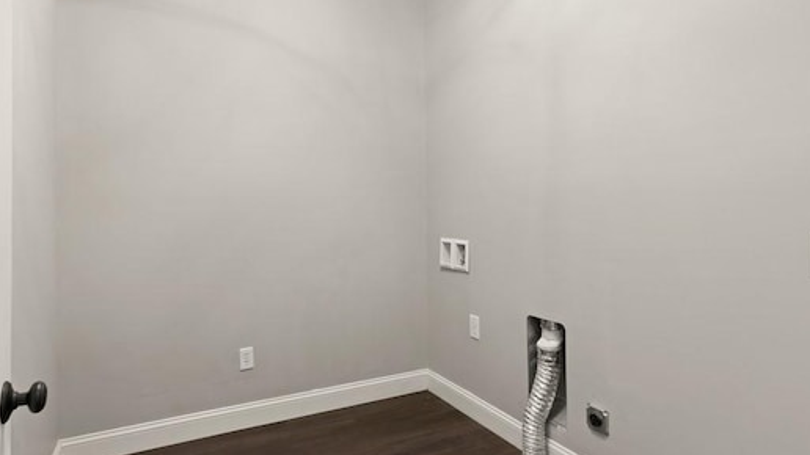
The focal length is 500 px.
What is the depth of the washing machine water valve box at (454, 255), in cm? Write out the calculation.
Edges: (453, 238), (453, 271)
Real size ≈ 20.5 cm
Size in the image = 271 - 238 = 33 px
Depth = focal length × real size / size in the image = 500 × 20.5 / 33 = 310.6 cm
